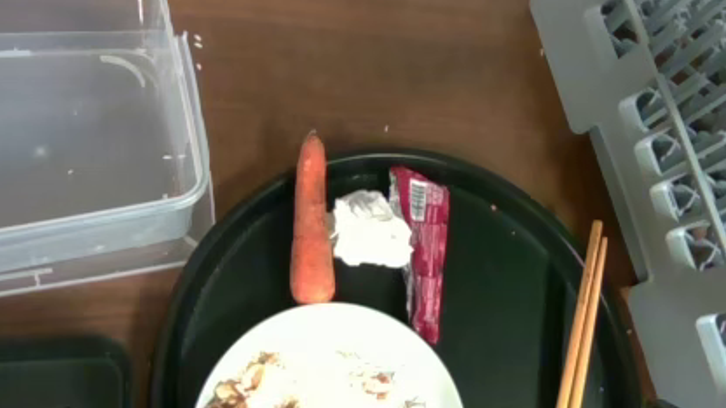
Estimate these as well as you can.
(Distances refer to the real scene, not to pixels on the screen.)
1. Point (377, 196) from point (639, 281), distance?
Looks like 9.6 in.
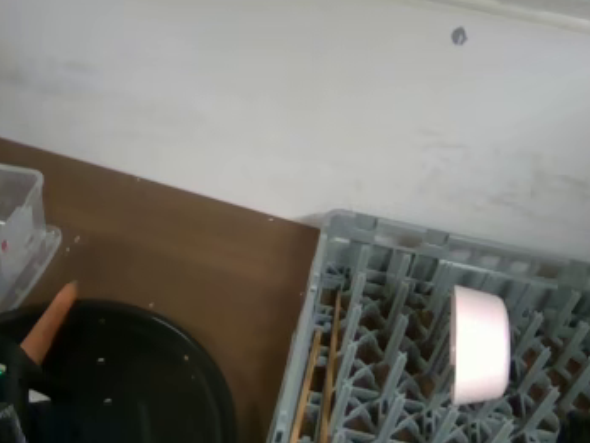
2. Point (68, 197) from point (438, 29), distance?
Looks like 23.2 in.
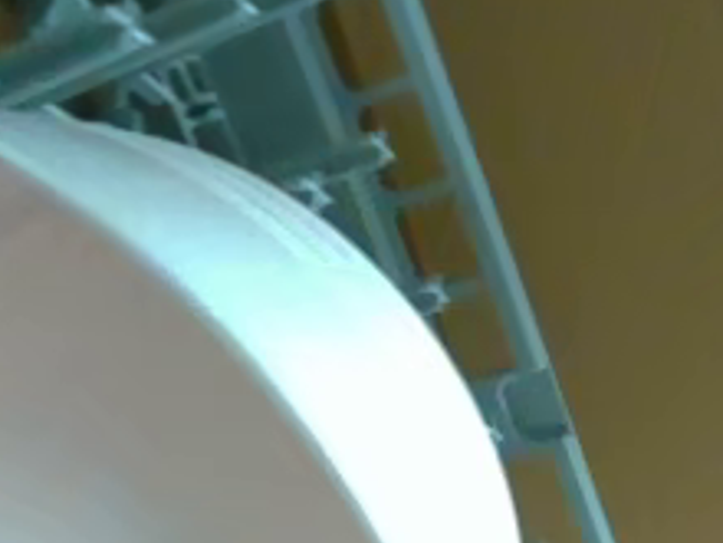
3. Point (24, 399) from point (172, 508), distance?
Looks like 0.8 in.
